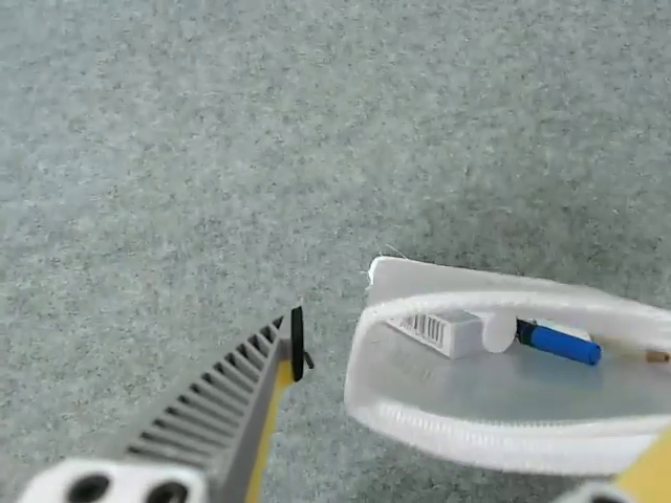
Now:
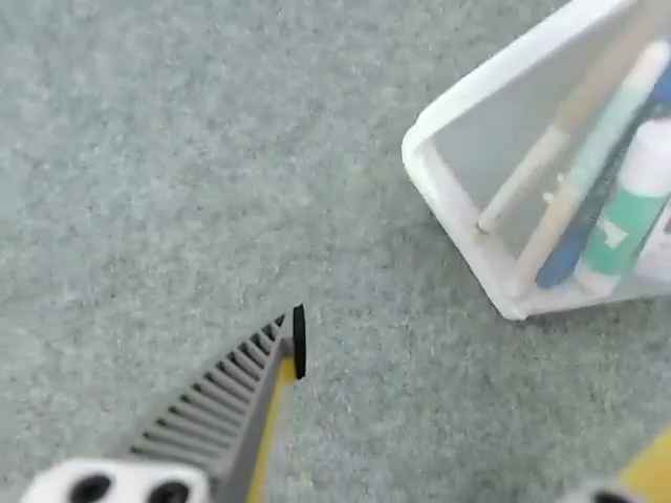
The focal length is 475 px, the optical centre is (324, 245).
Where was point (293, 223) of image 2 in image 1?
[348, 198]
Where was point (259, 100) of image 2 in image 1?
[324, 100]
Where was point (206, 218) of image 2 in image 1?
[278, 191]
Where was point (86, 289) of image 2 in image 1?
[181, 244]
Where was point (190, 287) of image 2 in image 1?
[263, 245]
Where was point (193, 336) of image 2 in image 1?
[265, 285]
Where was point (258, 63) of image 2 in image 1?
[324, 71]
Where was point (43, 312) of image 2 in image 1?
[146, 261]
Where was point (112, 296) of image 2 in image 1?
[201, 250]
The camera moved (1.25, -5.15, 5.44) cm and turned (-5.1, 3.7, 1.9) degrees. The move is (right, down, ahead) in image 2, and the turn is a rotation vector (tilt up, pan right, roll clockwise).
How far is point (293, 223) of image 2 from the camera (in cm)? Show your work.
Same point in image 1: (348, 198)
Lens distortion: small
With the camera's turn undone = (348, 198) rotated by (5.1, -3.7, -1.9) degrees = (315, 155)
Parallax in y = 155 - 223 = -68 px
Pixels from centre = 155 - 245 = -90 px
Depth = (focal length * move down - pixels from centre * move ahead) / parallax = (475 * (-5.15) - (-90) * 5.44) / (-68) = (-2446.25 - (-489.6)) / (-68) = -1956.65 / (-68) = 28.8 cm
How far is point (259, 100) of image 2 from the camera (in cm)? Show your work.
Same point in image 1: (324, 100)
Lens distortion: small
With the camera's turn undone = (324, 100) rotated by (5.1, -3.7, -1.9) degrees = (287, 53)
Parallax in y = 53 - 100 = -47 px
Pixels from centre = 53 - 245 = -192 px
Depth = (focal length * move down - pixels from centre * move ahead) / parallax = (475 * (-5.15) - (-192) * 5.44) / (-47) = (-2446.25 - (-1044.48)) / (-47) = -1401.77 / (-47) = 29.8 cm
